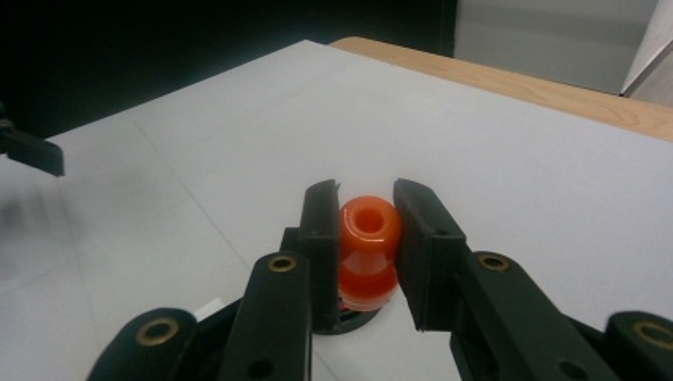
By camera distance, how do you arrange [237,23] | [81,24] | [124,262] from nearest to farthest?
[124,262] < [81,24] < [237,23]

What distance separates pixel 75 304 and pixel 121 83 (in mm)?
353

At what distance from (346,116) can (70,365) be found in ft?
0.953

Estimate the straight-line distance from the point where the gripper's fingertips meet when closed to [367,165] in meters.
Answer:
0.182

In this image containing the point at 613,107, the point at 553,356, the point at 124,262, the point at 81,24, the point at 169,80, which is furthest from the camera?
the point at 169,80

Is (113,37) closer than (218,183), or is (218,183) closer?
(218,183)

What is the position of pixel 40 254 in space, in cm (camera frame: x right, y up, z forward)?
(-22.7, -5.0, 26.3)

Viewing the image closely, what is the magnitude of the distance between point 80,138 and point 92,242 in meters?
0.203

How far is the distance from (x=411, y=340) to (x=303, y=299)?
0.137 meters

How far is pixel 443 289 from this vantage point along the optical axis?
0.076 metres

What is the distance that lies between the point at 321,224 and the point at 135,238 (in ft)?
0.784

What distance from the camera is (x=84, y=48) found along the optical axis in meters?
0.434

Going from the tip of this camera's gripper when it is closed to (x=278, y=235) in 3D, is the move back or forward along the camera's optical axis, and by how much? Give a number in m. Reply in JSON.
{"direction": "forward", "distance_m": 0.133}

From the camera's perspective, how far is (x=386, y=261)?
94mm

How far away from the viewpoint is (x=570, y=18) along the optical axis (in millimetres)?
1281

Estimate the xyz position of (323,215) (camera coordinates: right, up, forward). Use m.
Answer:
(-0.003, -0.006, 0.084)

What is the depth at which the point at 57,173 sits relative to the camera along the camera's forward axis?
25.9 centimetres

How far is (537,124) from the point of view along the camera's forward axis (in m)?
0.306

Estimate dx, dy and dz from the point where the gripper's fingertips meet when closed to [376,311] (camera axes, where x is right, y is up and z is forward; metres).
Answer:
(0.014, -0.060, 0.076)

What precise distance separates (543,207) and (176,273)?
251 millimetres

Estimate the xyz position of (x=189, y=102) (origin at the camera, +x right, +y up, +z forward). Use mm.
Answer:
(-187, 112, 439)

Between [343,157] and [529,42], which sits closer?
[343,157]

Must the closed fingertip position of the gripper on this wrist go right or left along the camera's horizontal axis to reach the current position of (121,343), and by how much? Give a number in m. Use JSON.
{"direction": "left", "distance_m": 0.042}

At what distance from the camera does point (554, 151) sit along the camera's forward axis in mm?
273

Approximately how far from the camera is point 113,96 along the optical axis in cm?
46.7

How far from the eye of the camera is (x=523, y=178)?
0.837 ft

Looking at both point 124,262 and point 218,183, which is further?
point 218,183
